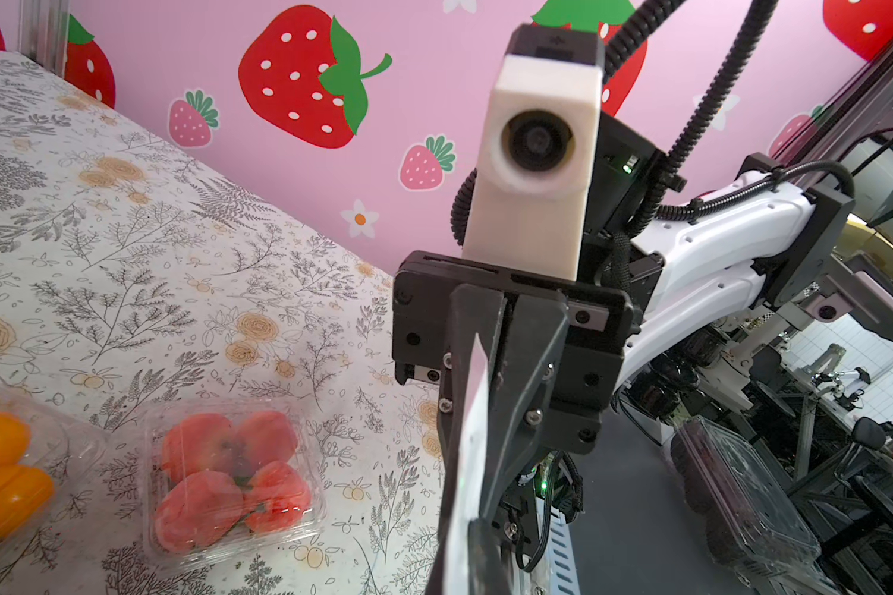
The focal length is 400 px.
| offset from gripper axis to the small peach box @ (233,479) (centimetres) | left by 15, down by 11 |
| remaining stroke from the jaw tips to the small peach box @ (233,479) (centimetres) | 11 |
